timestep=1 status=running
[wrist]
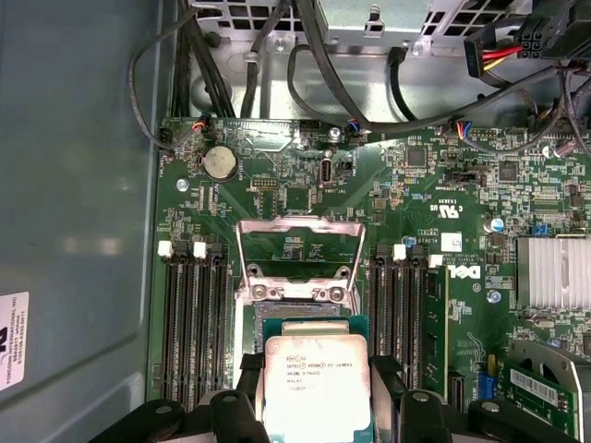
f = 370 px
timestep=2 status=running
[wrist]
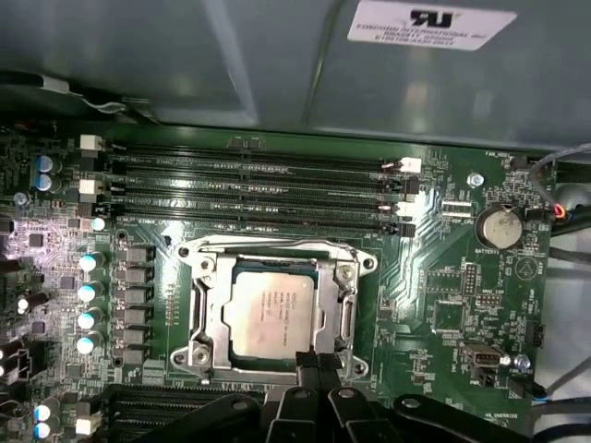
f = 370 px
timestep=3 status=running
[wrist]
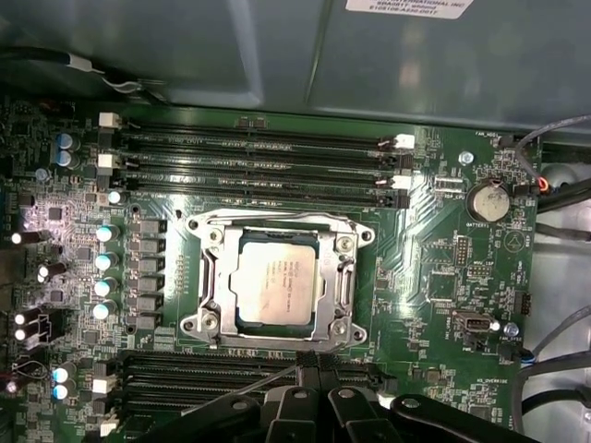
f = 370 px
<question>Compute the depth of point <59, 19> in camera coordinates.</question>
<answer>about 12.0 centimeters</answer>
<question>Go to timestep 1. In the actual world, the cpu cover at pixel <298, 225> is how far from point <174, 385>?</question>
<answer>about 12.2 centimeters</answer>
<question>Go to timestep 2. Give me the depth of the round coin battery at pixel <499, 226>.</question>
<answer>about 18.3 centimeters</answer>
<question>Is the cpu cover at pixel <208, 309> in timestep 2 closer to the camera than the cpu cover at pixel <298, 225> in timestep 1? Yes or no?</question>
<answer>yes</answer>
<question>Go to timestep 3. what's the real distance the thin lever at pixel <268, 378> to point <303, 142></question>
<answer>about 12.9 centimeters</answer>
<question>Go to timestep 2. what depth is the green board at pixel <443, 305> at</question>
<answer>about 19.1 centimeters</answer>
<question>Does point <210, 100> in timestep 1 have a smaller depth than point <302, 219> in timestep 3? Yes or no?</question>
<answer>no</answer>
